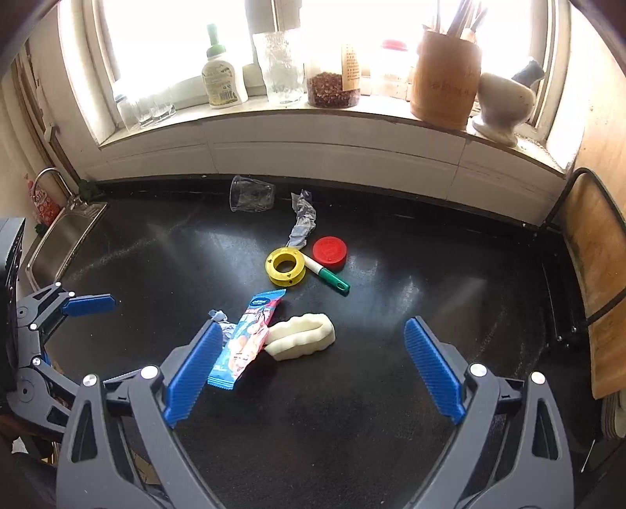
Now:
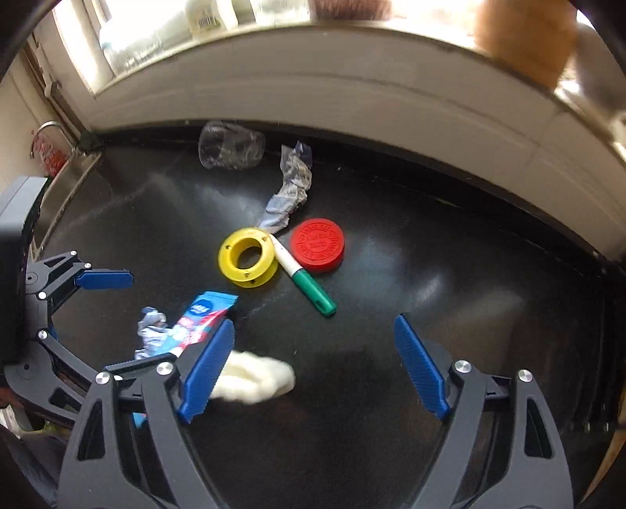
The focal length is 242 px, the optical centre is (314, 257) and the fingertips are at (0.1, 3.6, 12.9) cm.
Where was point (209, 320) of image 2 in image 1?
[271, 304]
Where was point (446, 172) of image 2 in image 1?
[401, 197]
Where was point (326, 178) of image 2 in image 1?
[323, 212]
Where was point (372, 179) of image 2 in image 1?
[353, 209]
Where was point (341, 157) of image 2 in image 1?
[331, 197]
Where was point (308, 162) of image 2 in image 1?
[310, 202]
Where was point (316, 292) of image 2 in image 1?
[336, 278]
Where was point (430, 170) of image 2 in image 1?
[390, 197]
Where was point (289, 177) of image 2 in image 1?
[301, 213]
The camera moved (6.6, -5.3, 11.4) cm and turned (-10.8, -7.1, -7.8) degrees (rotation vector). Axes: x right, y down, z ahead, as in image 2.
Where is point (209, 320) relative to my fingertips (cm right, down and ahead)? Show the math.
Match in image 1: (271, 304)
Lens distortion: too large to triangulate
Estimated depth ≈ 17.9 cm
Right of the camera ≈ -8.5 cm
Down from the camera ≈ 5.1 cm
Offset = (right, down, depth) - fingertips = (-8.5, 5.1, 17.9) - (0.1, 3.6, 12.9) = (-8.6, 1.5, 5.0) cm
Would closing now pinch that exact spot? no
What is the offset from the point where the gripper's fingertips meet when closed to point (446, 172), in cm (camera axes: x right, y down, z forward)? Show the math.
Match in image 1: (401, 197)
Lens distortion: too large to triangulate
Estimated depth ≈ 21.1 cm
Right of the camera ≈ 13.6 cm
Down from the camera ≈ -8.7 cm
Offset = (right, down, depth) - fingertips = (13.6, -8.7, 21.1) - (0.1, 3.6, 12.9) = (13.5, -12.3, 8.2) cm
Would closing now pinch that exact spot? no
